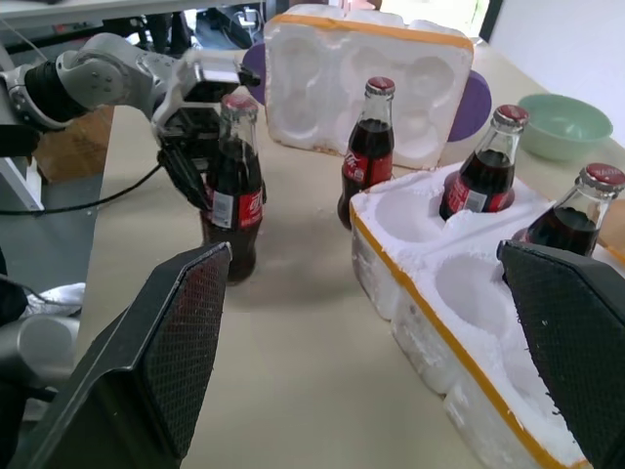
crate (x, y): column 470, row 284
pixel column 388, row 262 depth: 12.8 inches.
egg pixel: No egg visible.
